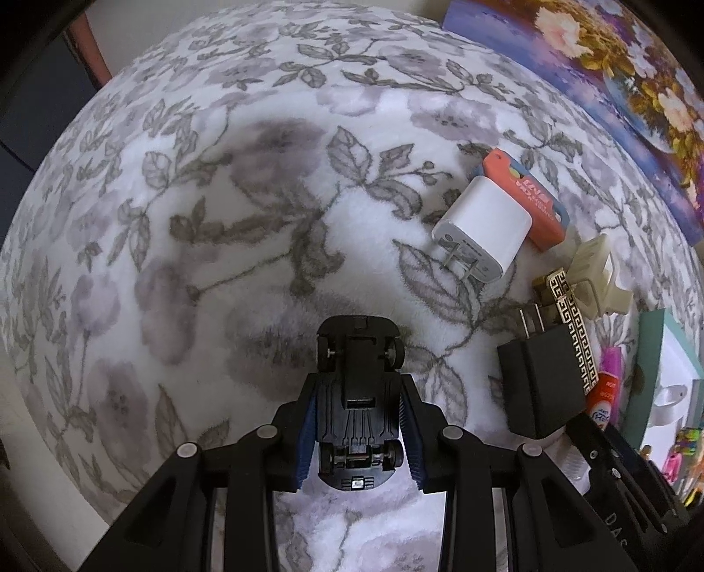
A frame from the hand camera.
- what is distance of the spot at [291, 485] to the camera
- Around 6.3 cm
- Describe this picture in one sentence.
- A black gripper holds an upside-down black toy car over a pale fabric with a grey floral print, with plugs and other small items lying to the right.
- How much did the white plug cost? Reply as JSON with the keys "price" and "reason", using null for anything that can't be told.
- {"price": null, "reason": "The photo doesn't show what the white plug cost."}
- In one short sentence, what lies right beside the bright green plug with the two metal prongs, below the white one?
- That plug is black, not green, and a strip with a Greek-key pattern lies beside it.
